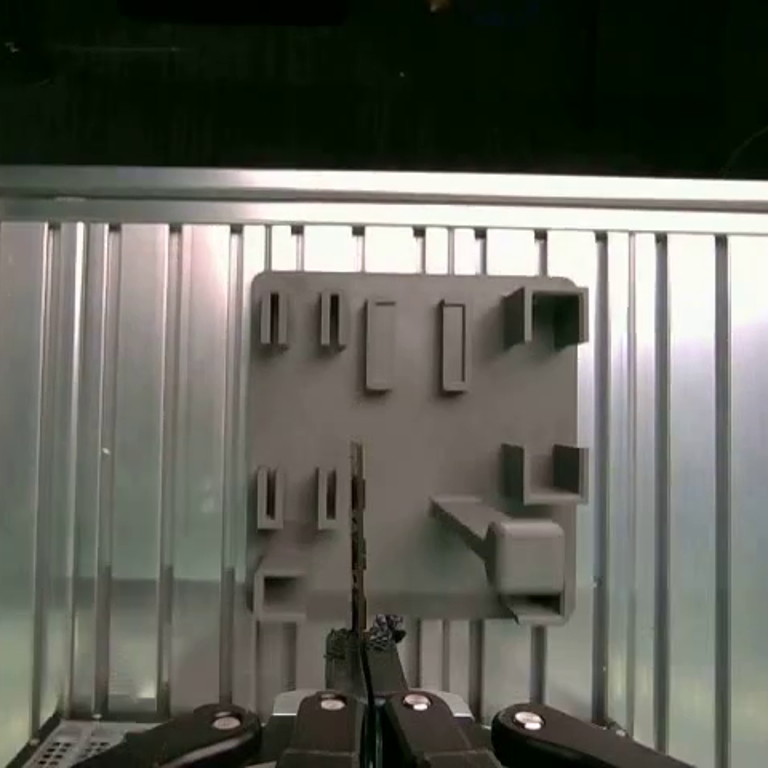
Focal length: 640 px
Would you mind estimating how wide the grey holder plate at (444,372) is?
=> 19.9 centimeters.
Give the depth of the grey holder plate at (444,372) relative to the camera.
=> 39.0 centimeters.
